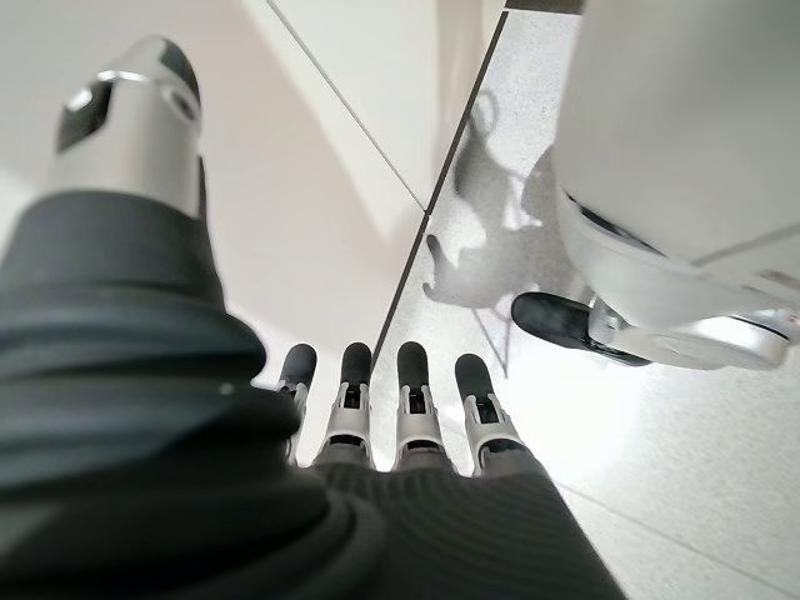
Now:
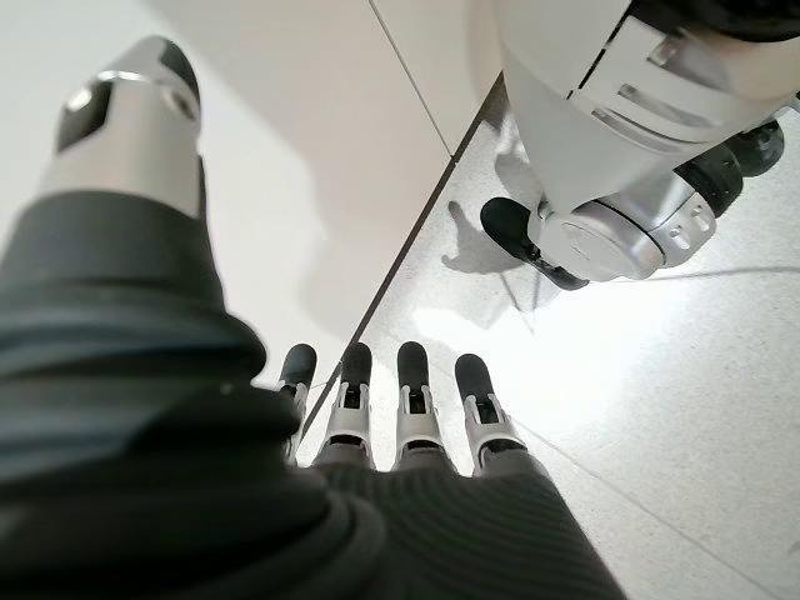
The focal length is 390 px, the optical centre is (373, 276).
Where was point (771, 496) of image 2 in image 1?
out of view
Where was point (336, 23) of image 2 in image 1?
[301, 106]
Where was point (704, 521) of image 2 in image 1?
[757, 552]
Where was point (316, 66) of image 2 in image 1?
[286, 148]
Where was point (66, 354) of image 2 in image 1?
on the gripper
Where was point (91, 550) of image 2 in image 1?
on the gripper
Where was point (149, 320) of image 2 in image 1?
on the gripper
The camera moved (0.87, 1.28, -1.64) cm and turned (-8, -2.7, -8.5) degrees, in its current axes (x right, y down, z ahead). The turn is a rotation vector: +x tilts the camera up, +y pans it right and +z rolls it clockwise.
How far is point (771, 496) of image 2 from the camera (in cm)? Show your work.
In image 1: out of view, so can't triangulate
Depth ~ 52.8 cm
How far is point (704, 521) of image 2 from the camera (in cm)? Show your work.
In image 1: (757, 552)
Lens distortion: too large to triangulate
Depth ~ 55.2 cm
